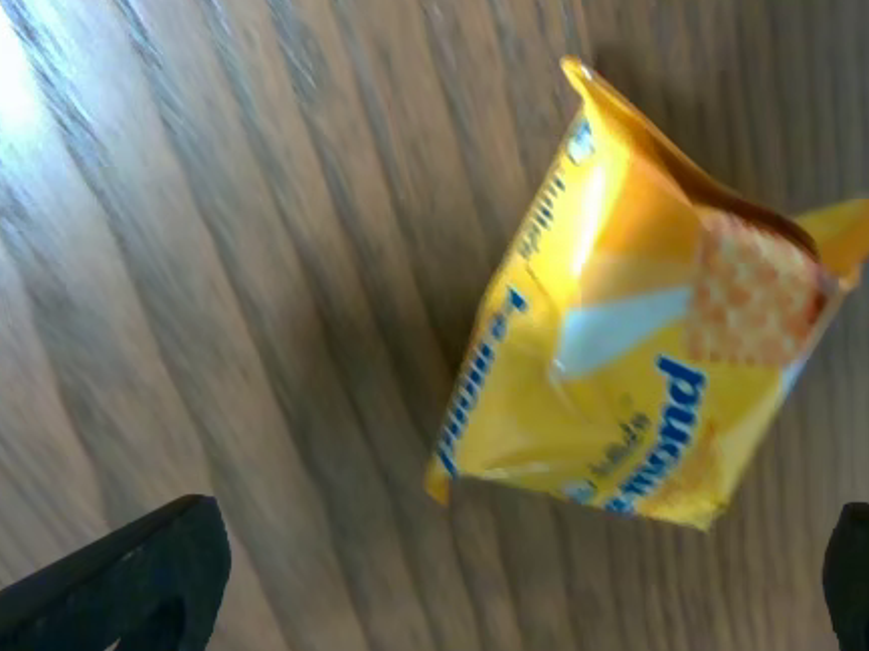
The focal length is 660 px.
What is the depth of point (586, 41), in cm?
10.6
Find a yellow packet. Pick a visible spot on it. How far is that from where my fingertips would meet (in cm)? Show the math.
Where the fingertips would meet: pixel (515, 535), depth ≈ 9.5 cm
Yellow packet: pixel (666, 292), depth ≈ 9.7 cm
Ahead = object depth - fingertip depth = 9.7 - 9.5 = 0.2 cm
Right of the fingertips ≈ 2.2 cm
Down from the fingertips ≈ -3.5 cm
Straight-line distance = sqrt(ahead^2 + right^2 + down^2) = sqrt(0.2^2 + 2.2^2 + (-3.5)^2) = 4.1 cm
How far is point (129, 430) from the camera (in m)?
0.111
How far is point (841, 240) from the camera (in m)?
0.110
